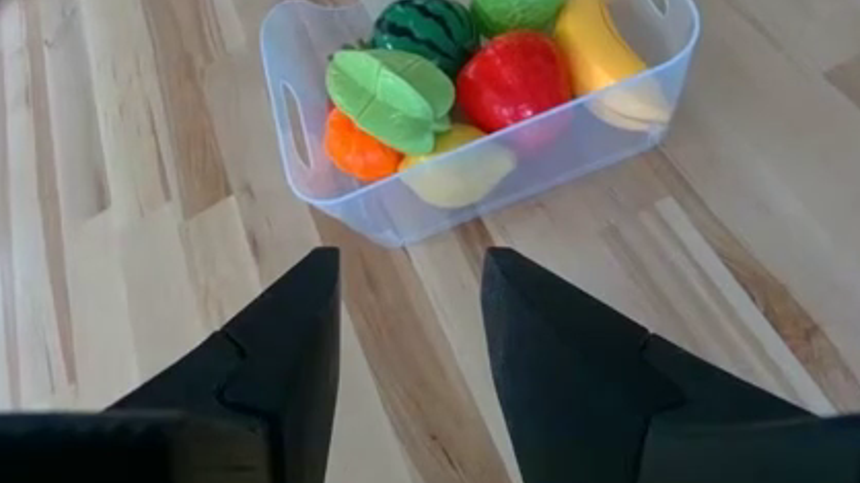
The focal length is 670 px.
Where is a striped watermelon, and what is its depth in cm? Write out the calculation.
Location: (424, 27)
Opposite edges: (384, 12), (476, 48)
Span in the image = sqrt((476 - 384)**2 + (48 - 12)**2) = 99 px
Actual span ~ 5.4 cm
Distance = focal length * actual span / span in the image = 670 * 5.4 / 99 = 36.5 cm
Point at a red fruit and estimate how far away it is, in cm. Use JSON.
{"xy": [511, 85], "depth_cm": 32.3}
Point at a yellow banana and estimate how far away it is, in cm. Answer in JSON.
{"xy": [601, 58], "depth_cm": 32.5}
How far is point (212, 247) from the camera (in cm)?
41.4
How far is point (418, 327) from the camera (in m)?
0.34
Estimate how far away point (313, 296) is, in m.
0.08
